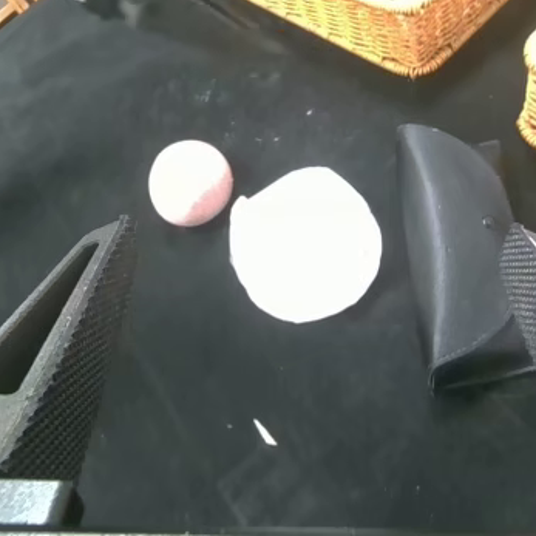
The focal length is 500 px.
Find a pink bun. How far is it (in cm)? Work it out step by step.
Pixel: (189, 183)
Edge pixels: (190, 141), (190, 226)
Size in pixels = 226 − 141 = 85 px
True size ≈ 6.7 cm
Depth = focal length × true size ÷ size in pixels = 500 × 6.7 ÷ 85 = 39.4 cm
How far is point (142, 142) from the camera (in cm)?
48.8
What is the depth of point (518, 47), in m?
0.392
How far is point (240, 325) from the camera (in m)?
0.358
